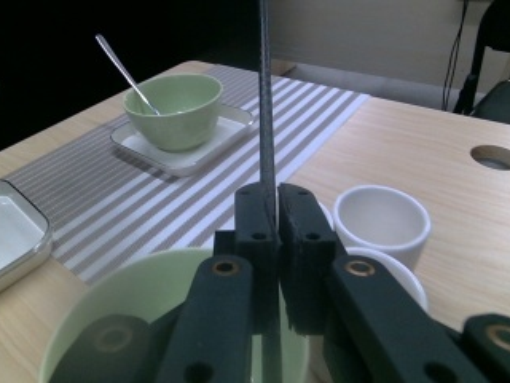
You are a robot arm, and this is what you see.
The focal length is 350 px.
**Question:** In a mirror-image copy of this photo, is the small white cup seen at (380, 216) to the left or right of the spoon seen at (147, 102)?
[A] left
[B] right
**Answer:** A

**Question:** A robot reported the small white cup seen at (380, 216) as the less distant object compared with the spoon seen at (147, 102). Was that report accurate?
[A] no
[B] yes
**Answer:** B

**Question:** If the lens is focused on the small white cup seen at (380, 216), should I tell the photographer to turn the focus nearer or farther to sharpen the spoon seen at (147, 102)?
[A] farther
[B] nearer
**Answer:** A

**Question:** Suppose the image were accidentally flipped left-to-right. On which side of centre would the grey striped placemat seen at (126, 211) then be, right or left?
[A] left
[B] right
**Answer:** B

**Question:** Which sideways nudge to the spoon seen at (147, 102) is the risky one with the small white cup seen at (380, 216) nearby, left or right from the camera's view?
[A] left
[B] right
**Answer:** B

